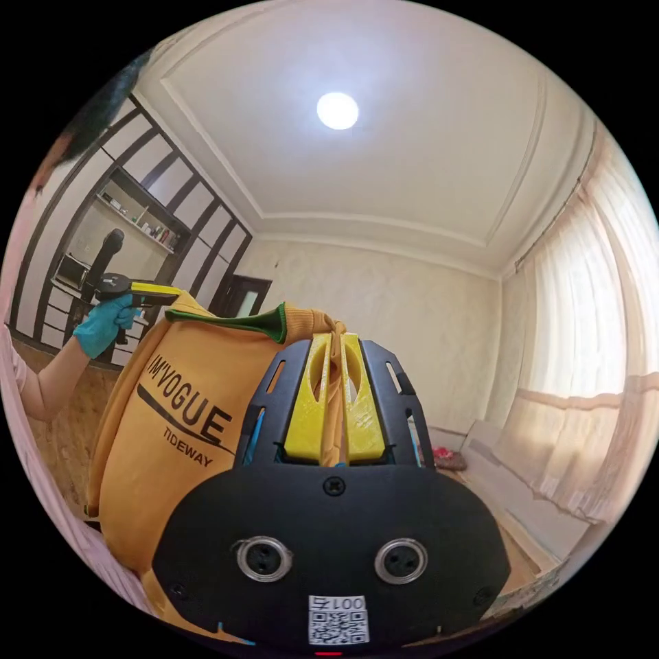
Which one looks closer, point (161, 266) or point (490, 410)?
point (490, 410)

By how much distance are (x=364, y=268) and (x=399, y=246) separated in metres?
0.76

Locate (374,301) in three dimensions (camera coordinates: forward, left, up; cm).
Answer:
(289.2, -68.0, 50.1)

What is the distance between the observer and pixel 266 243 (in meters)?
3.74

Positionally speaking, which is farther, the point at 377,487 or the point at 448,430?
the point at 448,430

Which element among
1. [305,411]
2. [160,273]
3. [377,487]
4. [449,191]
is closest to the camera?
[377,487]

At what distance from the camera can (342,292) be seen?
304.4 cm

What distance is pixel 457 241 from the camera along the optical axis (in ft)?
7.84

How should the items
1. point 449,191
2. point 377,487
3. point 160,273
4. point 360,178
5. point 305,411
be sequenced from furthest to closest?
point 160,273 > point 360,178 > point 449,191 > point 305,411 > point 377,487

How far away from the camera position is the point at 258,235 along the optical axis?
386.0cm

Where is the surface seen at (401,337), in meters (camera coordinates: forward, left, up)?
(2.668, -1.032, -0.041)

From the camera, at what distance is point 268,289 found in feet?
11.16

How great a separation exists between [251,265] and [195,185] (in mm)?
1942

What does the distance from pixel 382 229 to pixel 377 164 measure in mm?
1161

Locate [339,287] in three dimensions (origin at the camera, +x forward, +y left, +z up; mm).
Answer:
(3079, -153, 753)

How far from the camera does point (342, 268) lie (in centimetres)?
317.0

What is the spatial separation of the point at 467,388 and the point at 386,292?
189.5 cm

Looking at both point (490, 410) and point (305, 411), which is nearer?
point (305, 411)

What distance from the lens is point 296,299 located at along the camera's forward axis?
10.415ft

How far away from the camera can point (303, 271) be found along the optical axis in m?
3.33

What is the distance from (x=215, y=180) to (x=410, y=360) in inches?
168.14

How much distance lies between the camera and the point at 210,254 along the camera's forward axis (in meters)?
3.04

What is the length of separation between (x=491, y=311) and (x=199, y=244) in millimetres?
5072
